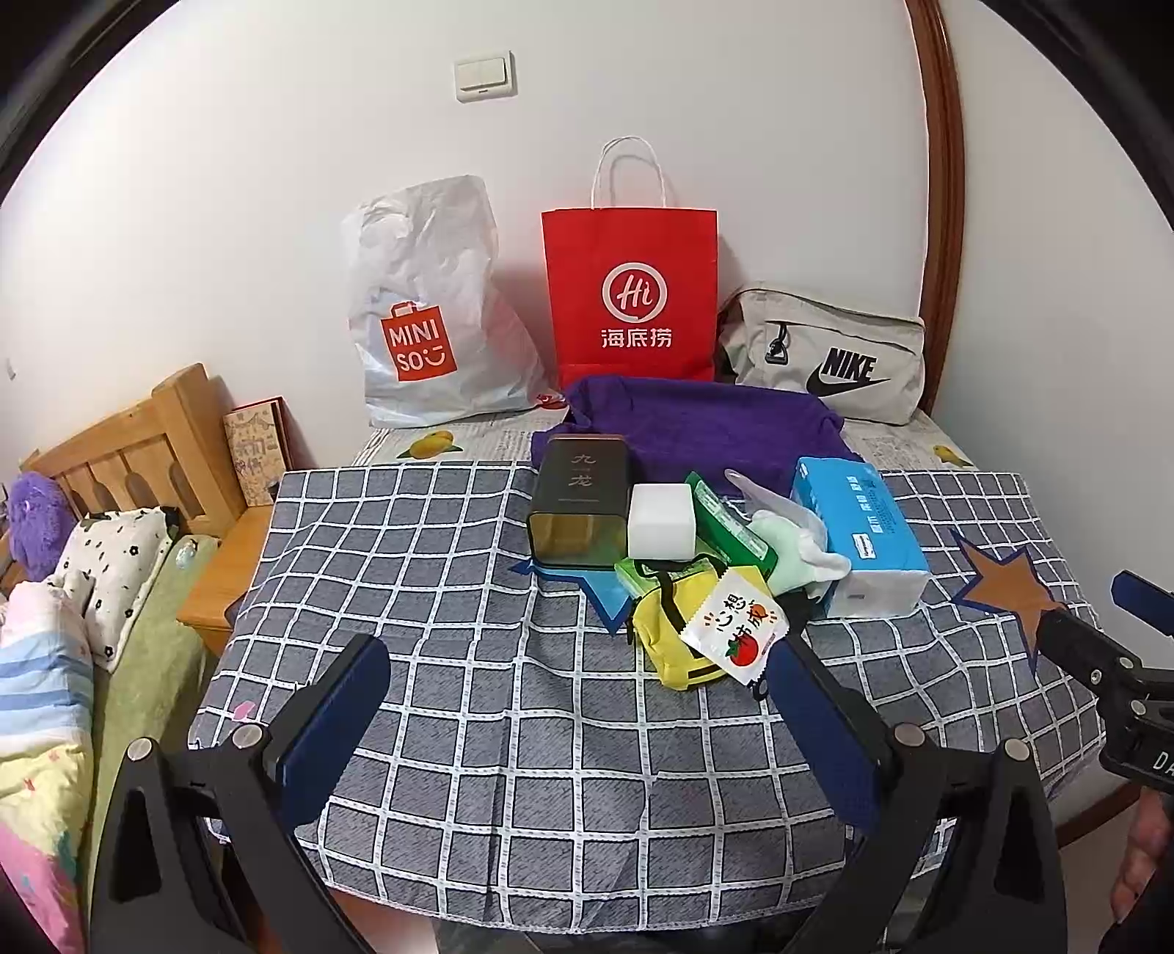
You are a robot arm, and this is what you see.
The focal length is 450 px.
[request] Which object, the snack packet at [734, 624] or the dark tin at [580, 500], has more distance to the camera?
[reply] dark tin
[request] Which object, the yellow pouch at [671, 630] or the red paper bag at [632, 294], has more distance to the camera?
[reply] red paper bag
[request] Which object, the purple cloth at [698, 426] or the blue tissue pack at [859, 536], has more distance to the camera?
[reply] purple cloth
[request] Which object, the white Miniso bag at [434, 316] or the checked cloth at [456, 558], has more distance to the camera?
[reply] white Miniso bag
[request] Which object, the white sponge block at [661, 522] or the grey Nike bag at [830, 360], has more distance to the camera?
[reply] grey Nike bag
[request] Determine the physical width of the white sponge block at [661, 522]. I need it in mm.
[reply] 49
